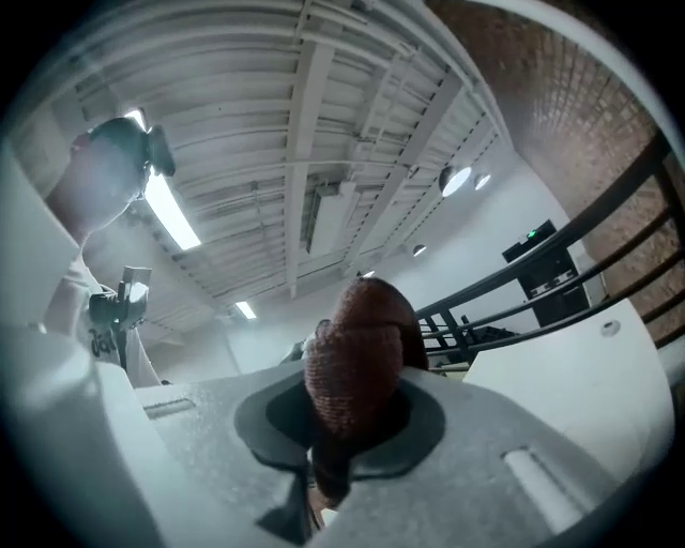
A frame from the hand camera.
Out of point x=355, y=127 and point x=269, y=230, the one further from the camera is point x=269, y=230.
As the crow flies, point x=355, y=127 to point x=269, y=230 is 6.2 ft.
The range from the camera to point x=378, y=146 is 6.3 ft.
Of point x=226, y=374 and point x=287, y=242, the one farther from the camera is point x=226, y=374.
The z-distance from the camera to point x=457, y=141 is 8.0 ft.
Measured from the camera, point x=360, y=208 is 10.2 ft away.
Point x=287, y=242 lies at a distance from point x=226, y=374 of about 12.7 ft.
